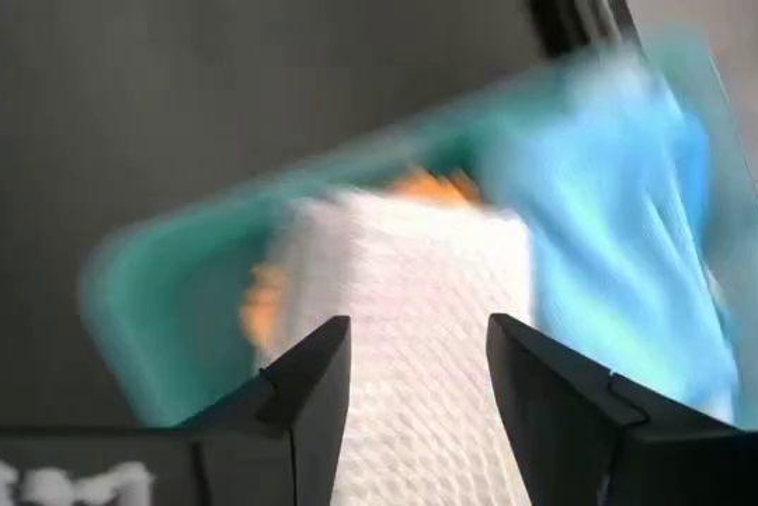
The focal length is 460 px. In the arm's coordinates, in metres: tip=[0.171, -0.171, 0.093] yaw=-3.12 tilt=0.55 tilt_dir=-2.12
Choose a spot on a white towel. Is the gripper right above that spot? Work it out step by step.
White towel: at (406, 323)
Going straight down, the gripper lands at: (325, 317)
Offset right in the image ≈ 0.021 m
Offset up in the image ≈ -0.001 m
Image right, in the arm's axes = (cos(yaw), sin(yaw)) = (cos(-3.12), sin(-3.12)) = (-1.000, -0.022)
Image up, in the arm's axes = (-sin(yaw), cos(yaw)) = (0.022, -1.000)
Move = offset right * image right + offset up * image up = 0.021 * (-1.000, -0.022) + (-0.001) * (0.022, -1.000) = (-0.021, 0.001) m
Goal = tip + move = (0.171, -0.171) + (-0.021, 0.001) = (0.150, -0.170) m
Distance to move = sqrt((-0.021)^2 + 0.001^2) = 0.021 m
Lined up (within 0.02 m)? 0.021 >= 0.02, so no
